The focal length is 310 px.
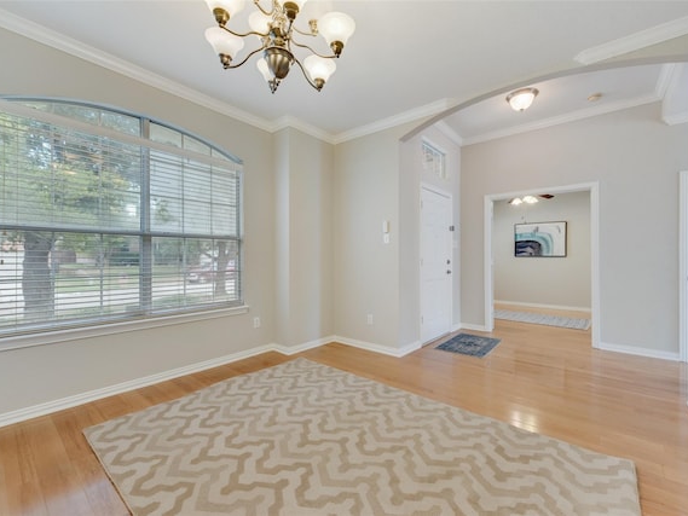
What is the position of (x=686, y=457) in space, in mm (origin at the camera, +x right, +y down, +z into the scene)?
(1947, 1134, 1689)

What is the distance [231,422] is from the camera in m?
2.17

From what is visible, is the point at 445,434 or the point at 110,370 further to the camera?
the point at 110,370

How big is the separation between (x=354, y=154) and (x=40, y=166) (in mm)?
2967

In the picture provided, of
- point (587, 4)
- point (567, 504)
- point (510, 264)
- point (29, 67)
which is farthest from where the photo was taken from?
point (510, 264)

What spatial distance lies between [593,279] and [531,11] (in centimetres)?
325

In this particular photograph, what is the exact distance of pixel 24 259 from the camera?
2296 millimetres

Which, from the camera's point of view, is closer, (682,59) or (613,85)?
(682,59)

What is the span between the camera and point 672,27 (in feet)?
6.59

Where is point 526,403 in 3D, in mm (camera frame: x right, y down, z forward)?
(1432, 1135, 2374)

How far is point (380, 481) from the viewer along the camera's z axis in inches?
61.8

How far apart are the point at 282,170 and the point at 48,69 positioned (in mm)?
2024

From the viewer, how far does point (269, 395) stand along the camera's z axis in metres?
2.56

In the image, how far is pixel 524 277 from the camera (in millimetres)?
6684

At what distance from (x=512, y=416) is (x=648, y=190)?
3.22 m

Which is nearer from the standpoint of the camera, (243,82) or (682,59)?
(682,59)

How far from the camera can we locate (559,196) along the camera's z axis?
20.4ft

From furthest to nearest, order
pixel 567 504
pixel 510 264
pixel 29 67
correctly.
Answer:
1. pixel 510 264
2. pixel 29 67
3. pixel 567 504

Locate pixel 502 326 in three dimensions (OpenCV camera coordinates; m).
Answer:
(2.56, 1.11, 4.90)

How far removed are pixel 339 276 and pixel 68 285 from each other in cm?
267

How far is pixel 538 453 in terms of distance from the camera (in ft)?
5.72

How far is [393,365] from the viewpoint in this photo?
327 cm

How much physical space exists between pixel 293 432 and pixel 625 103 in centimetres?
488
